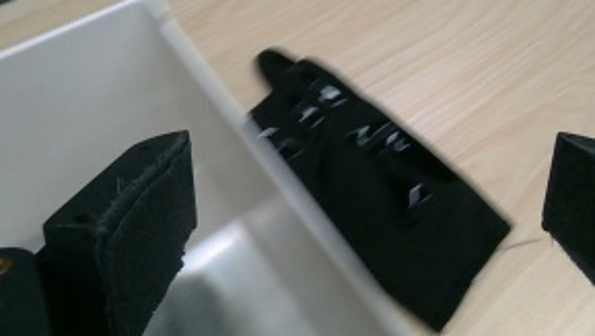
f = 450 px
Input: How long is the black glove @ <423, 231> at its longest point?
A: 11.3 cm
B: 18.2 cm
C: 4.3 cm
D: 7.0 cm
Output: B
